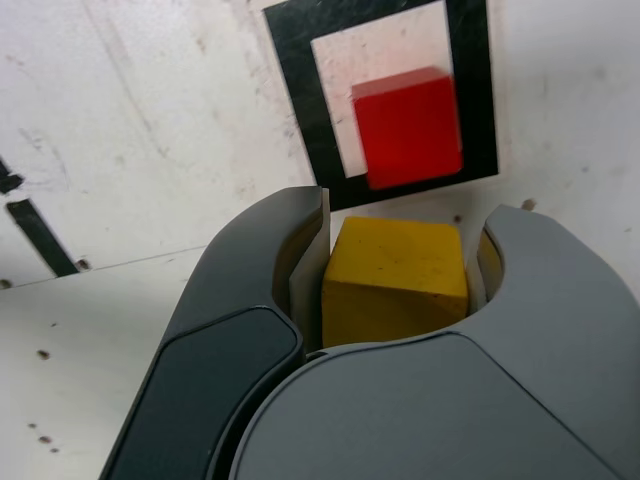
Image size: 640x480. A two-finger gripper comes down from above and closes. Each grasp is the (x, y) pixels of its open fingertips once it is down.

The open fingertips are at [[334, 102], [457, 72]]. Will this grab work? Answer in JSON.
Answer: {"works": true}

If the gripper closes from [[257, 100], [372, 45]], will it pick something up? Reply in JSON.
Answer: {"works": false, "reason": "slips"}

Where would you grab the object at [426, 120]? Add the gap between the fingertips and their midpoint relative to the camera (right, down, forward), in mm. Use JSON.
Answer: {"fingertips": [[337, 136], [466, 105]], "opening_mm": 64, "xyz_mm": [41, -59, 192]}

